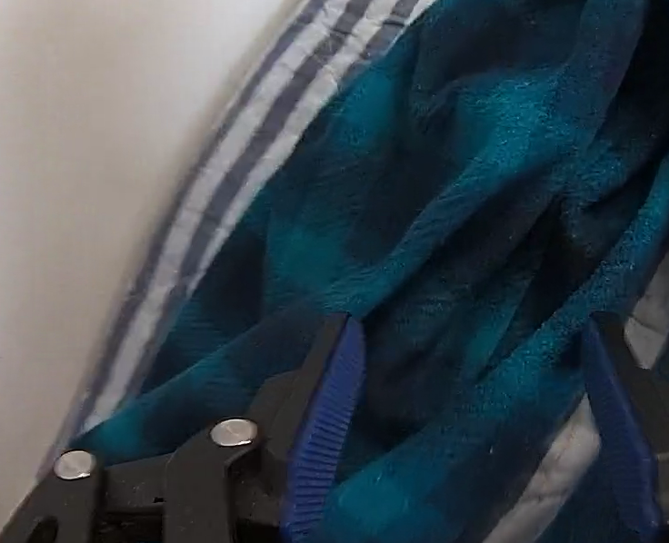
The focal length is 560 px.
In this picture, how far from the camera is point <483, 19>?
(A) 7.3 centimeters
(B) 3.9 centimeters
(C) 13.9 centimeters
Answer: C
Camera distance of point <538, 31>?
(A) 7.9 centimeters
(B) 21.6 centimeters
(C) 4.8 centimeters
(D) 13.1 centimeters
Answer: D
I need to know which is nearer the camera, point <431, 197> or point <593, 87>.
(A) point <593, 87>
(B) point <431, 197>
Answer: A
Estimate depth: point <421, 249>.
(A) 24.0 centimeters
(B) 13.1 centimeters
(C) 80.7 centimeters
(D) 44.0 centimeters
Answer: B
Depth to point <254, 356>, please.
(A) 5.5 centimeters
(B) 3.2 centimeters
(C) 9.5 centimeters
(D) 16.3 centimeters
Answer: D
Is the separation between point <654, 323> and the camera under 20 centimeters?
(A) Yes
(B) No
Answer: A
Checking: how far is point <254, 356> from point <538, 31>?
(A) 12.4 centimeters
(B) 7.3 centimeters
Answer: A
